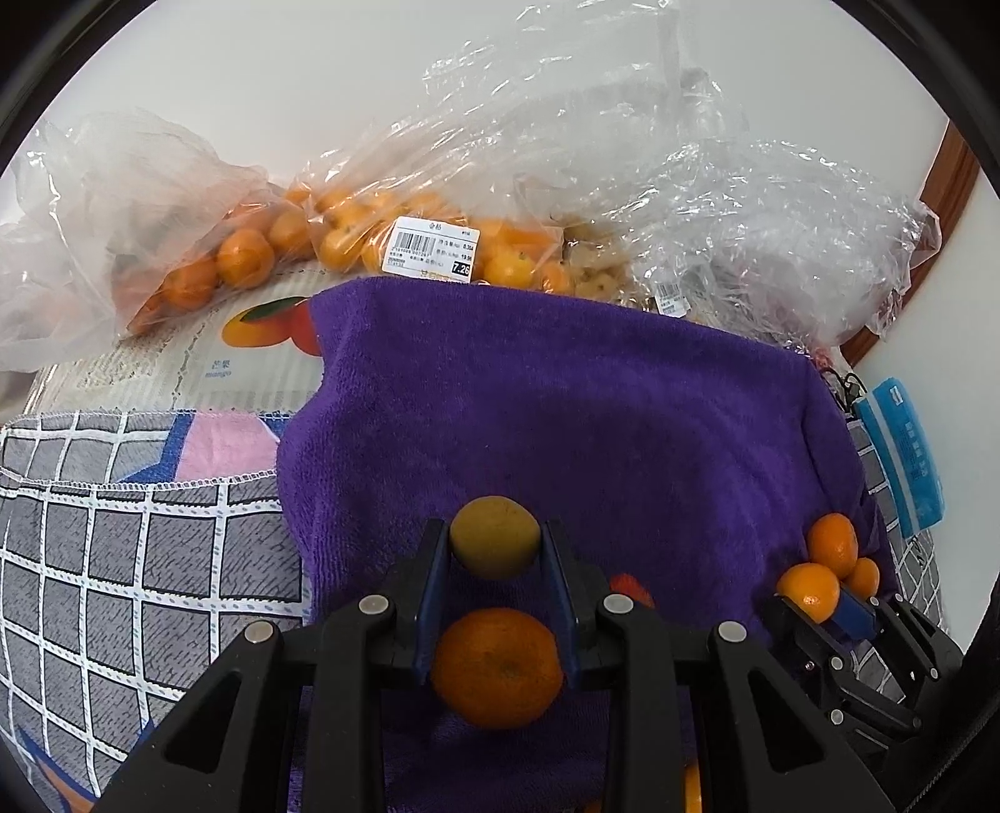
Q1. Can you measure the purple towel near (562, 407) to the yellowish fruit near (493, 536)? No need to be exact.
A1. 97 mm

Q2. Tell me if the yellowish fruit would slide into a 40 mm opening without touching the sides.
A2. yes

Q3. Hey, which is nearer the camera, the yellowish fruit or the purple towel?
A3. the yellowish fruit

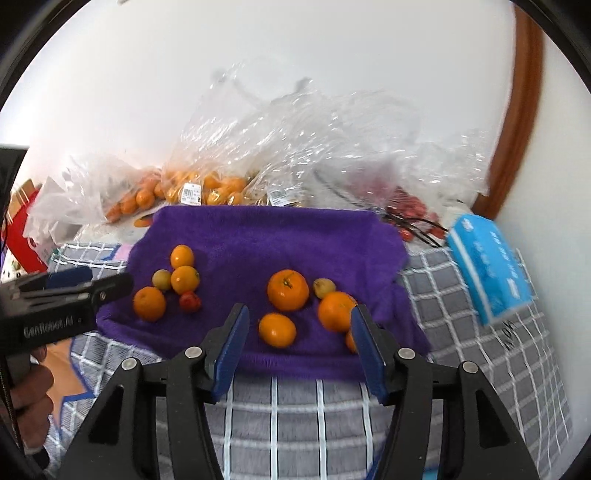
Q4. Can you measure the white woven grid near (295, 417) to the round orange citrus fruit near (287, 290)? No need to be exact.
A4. 125 mm

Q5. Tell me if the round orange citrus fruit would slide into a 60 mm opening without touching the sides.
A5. yes

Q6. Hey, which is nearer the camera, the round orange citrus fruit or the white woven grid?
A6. the white woven grid

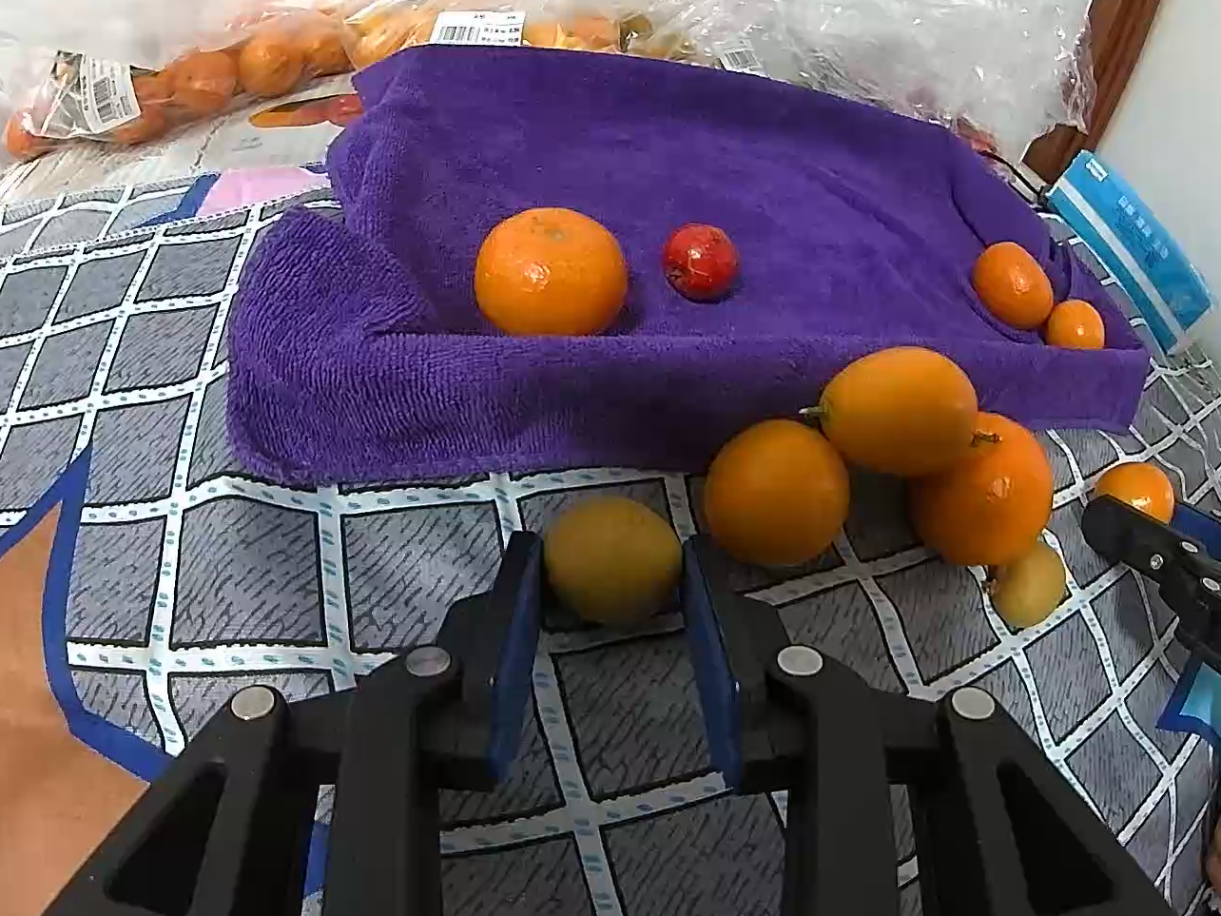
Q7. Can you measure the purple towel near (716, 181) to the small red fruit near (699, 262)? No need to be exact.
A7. 92 mm

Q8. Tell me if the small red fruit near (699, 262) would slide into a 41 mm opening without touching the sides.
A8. yes

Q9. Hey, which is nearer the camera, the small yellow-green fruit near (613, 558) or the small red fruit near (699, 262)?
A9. the small yellow-green fruit

